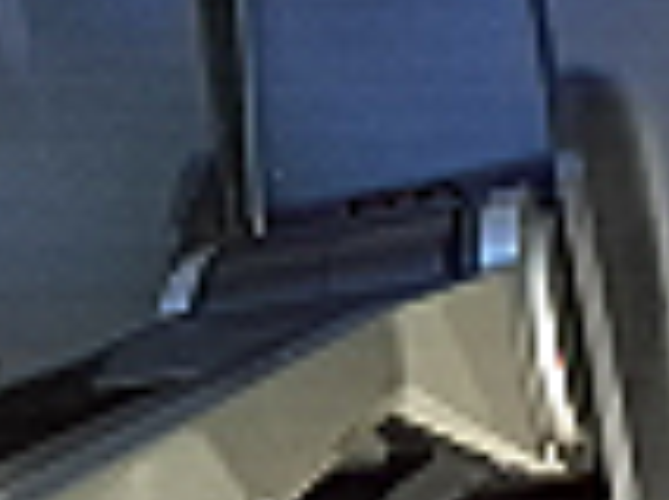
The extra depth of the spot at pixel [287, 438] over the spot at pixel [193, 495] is 3.1 centimeters.
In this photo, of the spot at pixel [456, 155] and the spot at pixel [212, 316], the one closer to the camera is the spot at pixel [212, 316].
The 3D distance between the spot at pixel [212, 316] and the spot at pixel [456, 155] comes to 17.1 centimeters.
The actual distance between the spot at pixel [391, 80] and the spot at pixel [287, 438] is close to 31.0 centimeters.
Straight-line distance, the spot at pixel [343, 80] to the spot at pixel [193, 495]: 35.3 centimeters.
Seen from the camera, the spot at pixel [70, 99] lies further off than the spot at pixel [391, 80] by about 7.2 centimeters.
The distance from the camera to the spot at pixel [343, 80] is 49.3 centimeters.
